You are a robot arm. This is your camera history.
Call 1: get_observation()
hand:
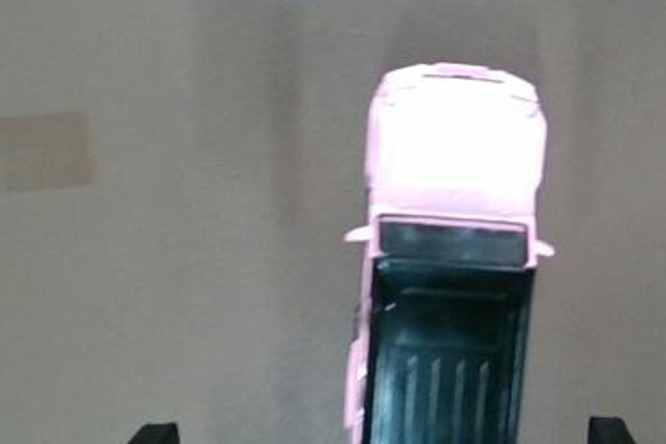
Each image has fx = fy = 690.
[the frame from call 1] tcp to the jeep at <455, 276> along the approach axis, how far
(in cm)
1.9
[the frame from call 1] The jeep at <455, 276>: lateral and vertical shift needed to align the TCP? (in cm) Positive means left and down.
-1.7, -3.5
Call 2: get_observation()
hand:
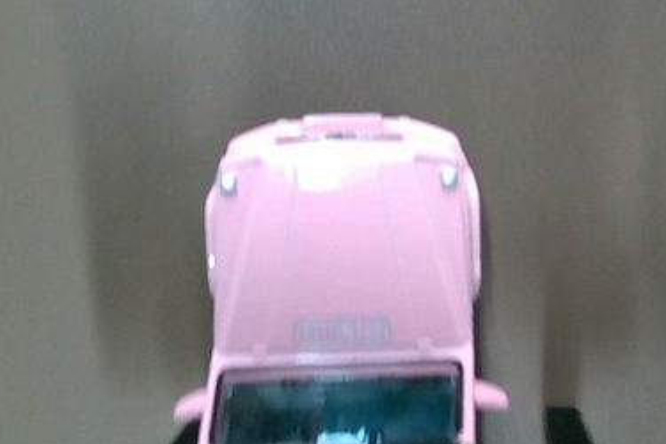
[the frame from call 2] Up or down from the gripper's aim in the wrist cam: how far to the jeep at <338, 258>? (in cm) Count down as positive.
-5.2
